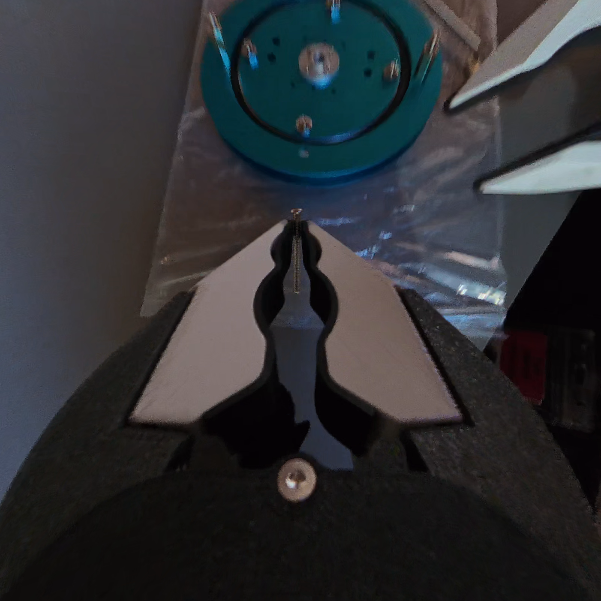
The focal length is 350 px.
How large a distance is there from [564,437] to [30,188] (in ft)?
1.27

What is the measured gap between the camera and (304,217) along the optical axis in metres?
0.18

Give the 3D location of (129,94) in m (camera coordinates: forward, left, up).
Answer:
(0.190, 0.101, 0.123)

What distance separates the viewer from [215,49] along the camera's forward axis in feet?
0.53

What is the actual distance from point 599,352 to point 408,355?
269mm

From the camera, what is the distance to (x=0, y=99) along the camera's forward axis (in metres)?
0.19

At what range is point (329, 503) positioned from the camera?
5.3cm

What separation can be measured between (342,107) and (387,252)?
0.07 metres

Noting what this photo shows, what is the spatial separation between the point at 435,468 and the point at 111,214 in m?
0.19

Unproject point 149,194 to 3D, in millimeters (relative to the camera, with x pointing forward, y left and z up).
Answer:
(183, 82, 59)

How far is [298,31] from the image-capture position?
0.528 ft

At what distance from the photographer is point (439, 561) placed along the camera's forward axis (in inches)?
1.91

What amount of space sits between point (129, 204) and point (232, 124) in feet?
0.24

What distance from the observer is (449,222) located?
17.5cm

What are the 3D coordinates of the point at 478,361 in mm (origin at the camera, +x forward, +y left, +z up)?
(77, -39, -12)

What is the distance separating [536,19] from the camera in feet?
0.31

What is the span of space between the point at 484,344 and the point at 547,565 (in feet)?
0.44

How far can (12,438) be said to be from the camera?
0.563 feet
